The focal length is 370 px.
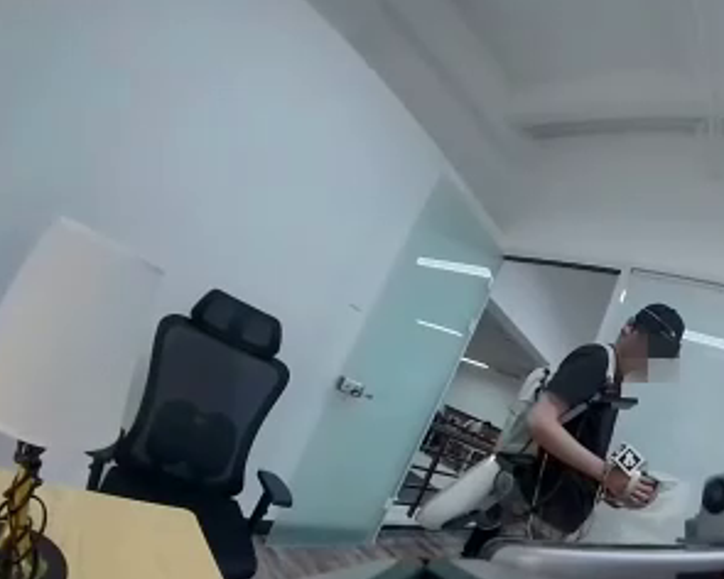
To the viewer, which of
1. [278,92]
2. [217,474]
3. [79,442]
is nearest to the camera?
[79,442]

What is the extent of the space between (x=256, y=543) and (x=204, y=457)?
0.858 m

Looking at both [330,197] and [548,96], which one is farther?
[548,96]

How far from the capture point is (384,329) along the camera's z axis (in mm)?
2113

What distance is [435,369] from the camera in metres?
2.382

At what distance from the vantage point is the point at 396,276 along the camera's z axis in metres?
2.125

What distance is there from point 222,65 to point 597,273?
7.397 ft

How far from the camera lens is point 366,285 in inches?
79.42

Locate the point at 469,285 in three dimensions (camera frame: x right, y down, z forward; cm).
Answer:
(73.3, -4.0, 249.5)

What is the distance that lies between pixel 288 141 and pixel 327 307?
31.61 inches

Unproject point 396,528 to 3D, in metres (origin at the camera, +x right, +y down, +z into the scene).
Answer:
(0.249, 1.969, 2.637)

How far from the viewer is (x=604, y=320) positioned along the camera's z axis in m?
1.865

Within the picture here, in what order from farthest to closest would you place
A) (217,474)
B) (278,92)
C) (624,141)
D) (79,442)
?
(624,141), (278,92), (217,474), (79,442)

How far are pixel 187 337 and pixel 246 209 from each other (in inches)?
23.54

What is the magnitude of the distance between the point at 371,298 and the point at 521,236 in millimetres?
1278

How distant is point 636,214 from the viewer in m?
1.996

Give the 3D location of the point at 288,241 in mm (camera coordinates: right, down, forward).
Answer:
(-335, -222, 1736)

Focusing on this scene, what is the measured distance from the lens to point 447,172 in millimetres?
2280

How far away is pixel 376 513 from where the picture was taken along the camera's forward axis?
2.176 meters

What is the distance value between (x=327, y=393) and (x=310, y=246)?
763mm

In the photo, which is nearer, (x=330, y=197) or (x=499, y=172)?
(x=330, y=197)

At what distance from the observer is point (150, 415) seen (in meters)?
1.186

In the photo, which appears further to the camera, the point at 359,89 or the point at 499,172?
the point at 499,172
